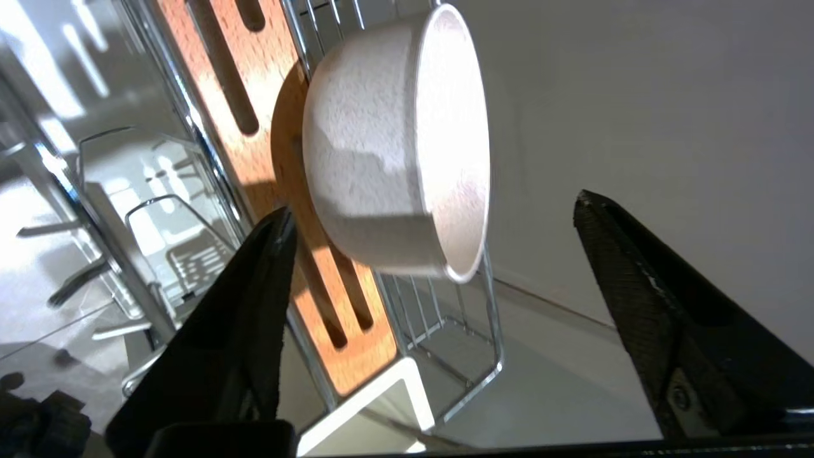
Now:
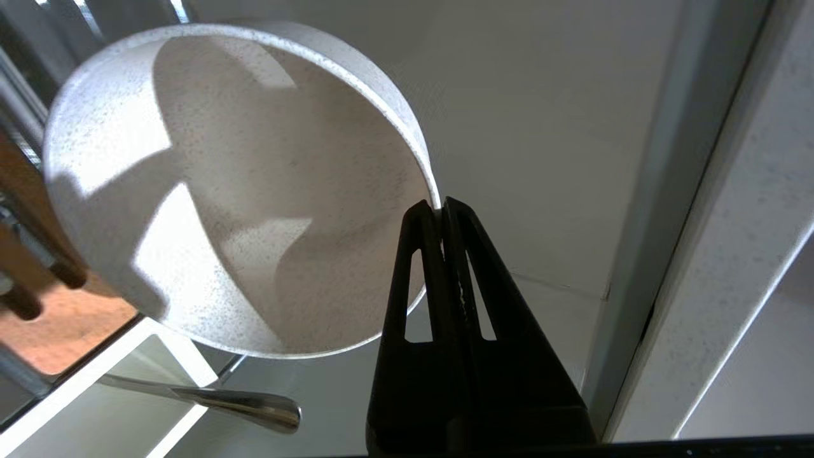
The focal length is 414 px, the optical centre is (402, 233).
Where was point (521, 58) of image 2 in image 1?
[797, 158]
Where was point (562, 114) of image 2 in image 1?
out of view
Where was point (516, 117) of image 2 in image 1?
[780, 217]
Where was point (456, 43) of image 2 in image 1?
[712, 141]
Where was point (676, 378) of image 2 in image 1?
out of view
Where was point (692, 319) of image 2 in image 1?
out of view
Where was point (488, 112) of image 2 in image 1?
[743, 209]
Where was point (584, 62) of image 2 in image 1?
out of view
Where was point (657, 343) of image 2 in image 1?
out of view
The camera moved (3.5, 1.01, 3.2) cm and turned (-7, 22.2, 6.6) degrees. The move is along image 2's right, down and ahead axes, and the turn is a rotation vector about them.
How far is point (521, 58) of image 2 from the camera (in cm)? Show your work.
Same point in image 1: (797, 158)
Lens distortion: too large to triangulate
Depth by eye: about 20.7 cm
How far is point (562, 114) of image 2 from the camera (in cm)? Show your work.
Same point in image 1: out of view, so can't triangulate
Depth by eye: about 21.5 cm
